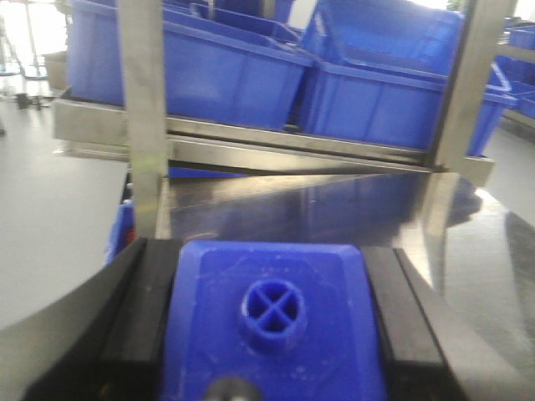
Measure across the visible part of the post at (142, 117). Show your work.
Physical span ≈ 6.0 cm
Opposite edges: (127, 119), (164, 116)
Span in the image = √((164 − 127)² + (119 − 116)²) = 37 px
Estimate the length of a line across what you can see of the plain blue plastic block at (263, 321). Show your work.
Physical span ≈ 4.2 cm
Opposite edges: (168, 321), (374, 321)
Span in the image = 374 − 168 = 206 px
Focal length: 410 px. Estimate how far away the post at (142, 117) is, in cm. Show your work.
Distance from the camera = focal length × physical span / span in the image = 410 × 6.0 / 37 = 66.5 cm
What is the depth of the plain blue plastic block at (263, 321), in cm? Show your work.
Distance from the camera = focal length × physical span / span in the image = 410 × 4.2 / 206 = 8.4 cm
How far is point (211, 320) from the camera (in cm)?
8.3
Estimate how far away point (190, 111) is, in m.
0.832
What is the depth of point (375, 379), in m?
0.079
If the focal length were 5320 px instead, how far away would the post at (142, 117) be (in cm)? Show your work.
Distance from the camera = focal length × physical span / span in the image = 5320 × 6.0 / 37 = 862.7 cm
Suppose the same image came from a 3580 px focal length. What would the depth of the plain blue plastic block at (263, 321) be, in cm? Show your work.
Distance from the camera = focal length × physical span / span in the image = 3580 × 4.2 / 206 = 73.0 cm
